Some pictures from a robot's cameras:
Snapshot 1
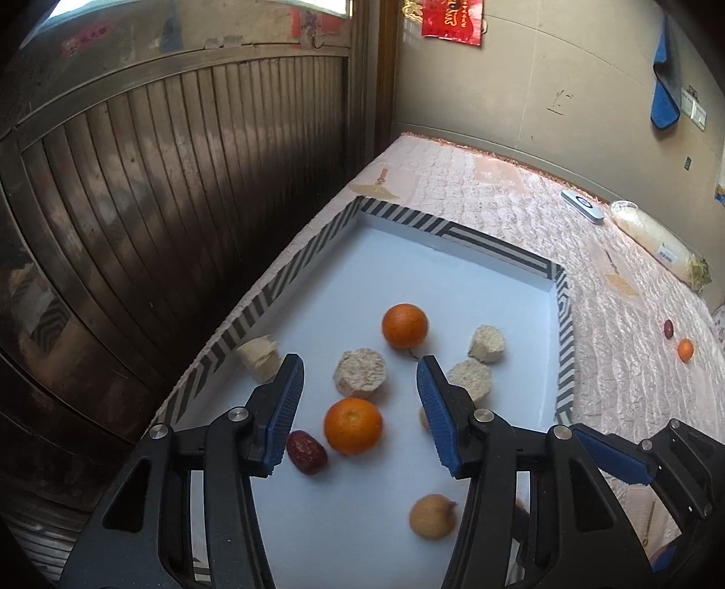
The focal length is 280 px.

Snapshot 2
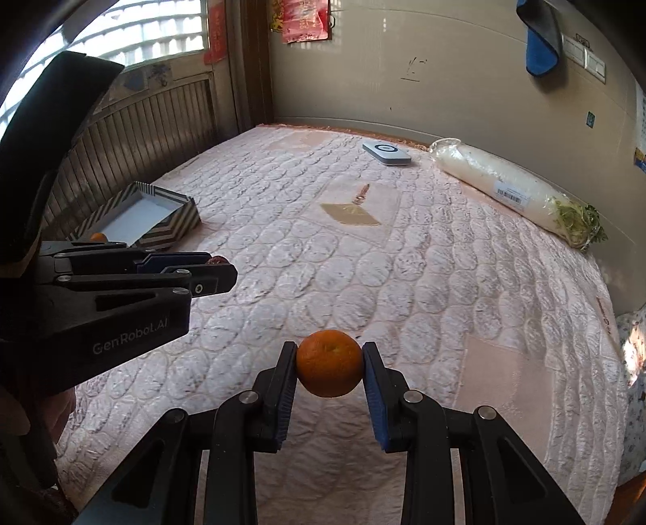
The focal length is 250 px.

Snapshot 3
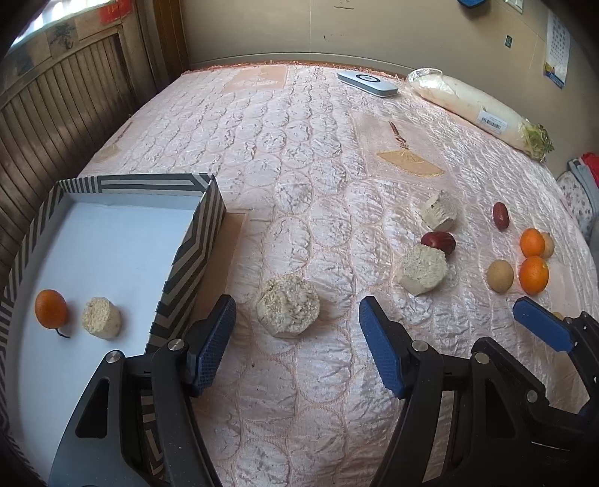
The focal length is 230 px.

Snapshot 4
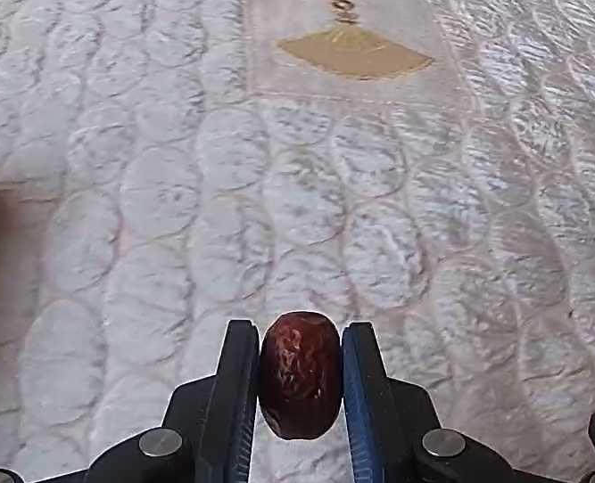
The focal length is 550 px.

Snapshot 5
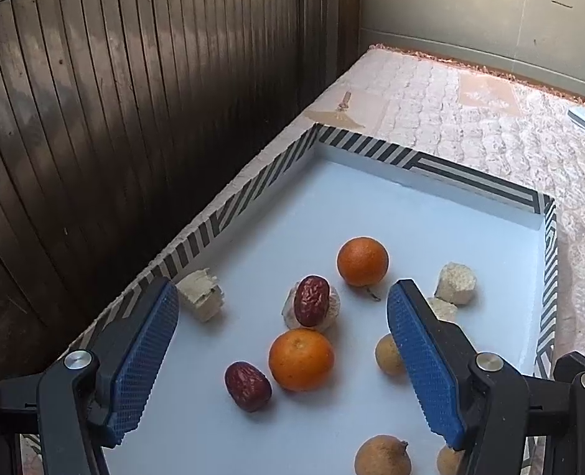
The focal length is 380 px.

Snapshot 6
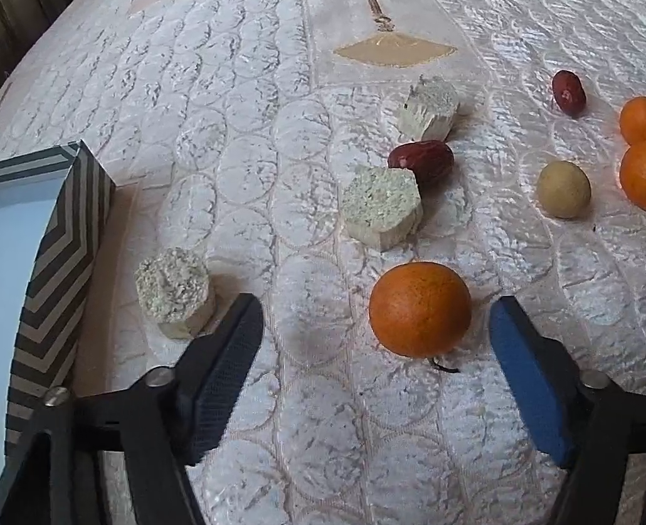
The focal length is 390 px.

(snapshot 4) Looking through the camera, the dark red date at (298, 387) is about 115 mm away.
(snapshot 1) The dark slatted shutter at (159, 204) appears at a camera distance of 215 mm.
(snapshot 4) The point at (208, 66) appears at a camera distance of 244 mm.
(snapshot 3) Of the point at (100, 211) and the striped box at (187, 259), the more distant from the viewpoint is the point at (100, 211).
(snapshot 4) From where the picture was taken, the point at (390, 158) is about 222 mm away.
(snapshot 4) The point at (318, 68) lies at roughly 250 mm from the camera.
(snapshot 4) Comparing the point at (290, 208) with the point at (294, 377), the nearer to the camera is the point at (294, 377).
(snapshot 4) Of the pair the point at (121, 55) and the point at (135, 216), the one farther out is the point at (121, 55).
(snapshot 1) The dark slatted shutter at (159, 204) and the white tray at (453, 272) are 299 mm apart.
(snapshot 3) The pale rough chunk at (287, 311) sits 109 mm from the camera.
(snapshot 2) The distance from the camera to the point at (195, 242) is 251 mm.
